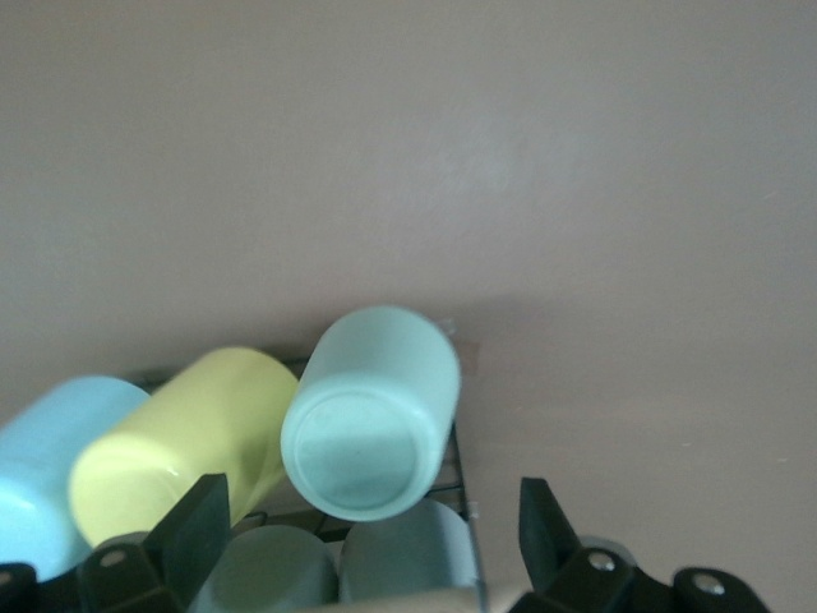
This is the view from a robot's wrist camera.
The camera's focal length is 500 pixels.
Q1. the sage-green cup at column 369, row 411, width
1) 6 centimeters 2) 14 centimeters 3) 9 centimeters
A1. 1)

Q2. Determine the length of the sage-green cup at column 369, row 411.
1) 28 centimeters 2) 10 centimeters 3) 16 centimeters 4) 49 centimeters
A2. 2)

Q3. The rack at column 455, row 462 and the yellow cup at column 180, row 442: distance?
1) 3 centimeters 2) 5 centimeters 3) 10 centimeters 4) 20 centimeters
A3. 4)

